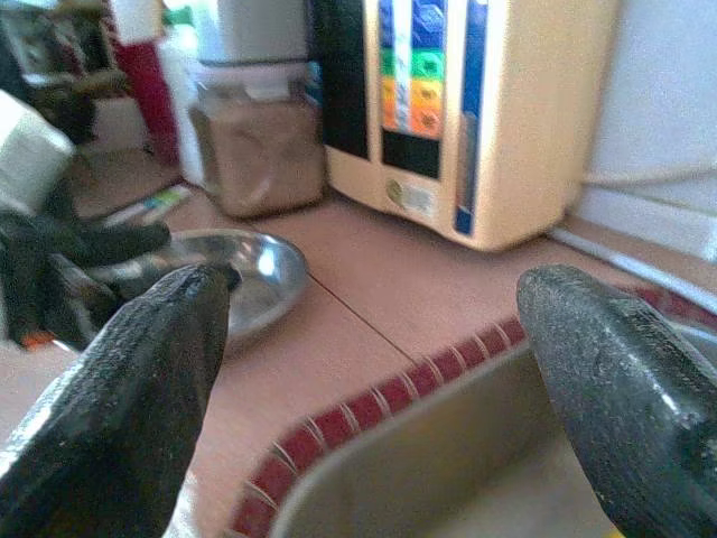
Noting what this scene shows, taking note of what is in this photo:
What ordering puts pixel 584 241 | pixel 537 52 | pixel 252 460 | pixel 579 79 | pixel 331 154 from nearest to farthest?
pixel 252 460 < pixel 537 52 < pixel 579 79 < pixel 584 241 < pixel 331 154

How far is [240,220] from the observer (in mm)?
470

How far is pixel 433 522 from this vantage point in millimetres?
297

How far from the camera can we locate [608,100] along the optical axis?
0.385 m

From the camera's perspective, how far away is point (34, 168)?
202 millimetres

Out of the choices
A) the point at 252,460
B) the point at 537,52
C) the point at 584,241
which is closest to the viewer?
the point at 252,460

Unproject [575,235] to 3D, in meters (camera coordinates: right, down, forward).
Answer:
(0.189, -0.022, 0.379)

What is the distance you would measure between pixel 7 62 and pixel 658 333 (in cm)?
48.7

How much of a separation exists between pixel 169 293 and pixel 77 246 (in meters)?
0.145

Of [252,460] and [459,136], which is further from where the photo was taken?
[459,136]

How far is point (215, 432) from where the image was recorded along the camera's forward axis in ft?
0.737

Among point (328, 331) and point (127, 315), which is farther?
point (328, 331)

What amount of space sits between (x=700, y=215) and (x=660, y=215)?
0.095ft

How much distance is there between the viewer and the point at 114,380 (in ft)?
0.193

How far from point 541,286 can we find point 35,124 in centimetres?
22.3

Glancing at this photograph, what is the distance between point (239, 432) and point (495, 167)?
0.769 ft

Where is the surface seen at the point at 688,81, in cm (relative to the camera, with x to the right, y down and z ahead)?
(25.3, -13.7, 33.4)

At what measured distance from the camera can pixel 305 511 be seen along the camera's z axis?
20.9 cm

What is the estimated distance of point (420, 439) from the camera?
0.845ft

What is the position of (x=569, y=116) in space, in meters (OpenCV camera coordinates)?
(0.160, -0.109, 0.329)

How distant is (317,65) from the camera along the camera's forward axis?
0.444 metres

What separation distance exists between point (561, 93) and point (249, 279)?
0.268 meters

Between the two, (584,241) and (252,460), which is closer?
(252,460)
